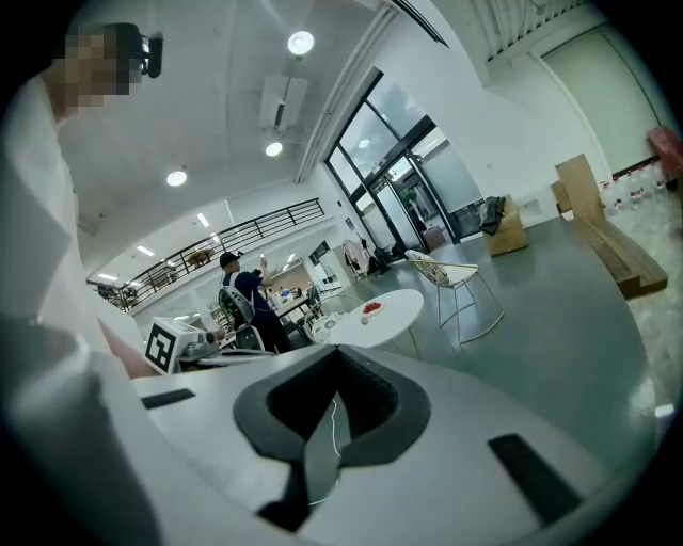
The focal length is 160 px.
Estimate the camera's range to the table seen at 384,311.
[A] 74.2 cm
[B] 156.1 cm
A
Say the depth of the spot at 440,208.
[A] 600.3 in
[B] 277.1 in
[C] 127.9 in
C
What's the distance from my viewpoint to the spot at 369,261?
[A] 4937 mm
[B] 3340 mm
A
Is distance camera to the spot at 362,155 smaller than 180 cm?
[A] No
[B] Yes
A
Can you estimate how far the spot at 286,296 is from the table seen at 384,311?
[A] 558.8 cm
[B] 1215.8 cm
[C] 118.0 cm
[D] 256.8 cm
A
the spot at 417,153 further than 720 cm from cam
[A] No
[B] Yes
A
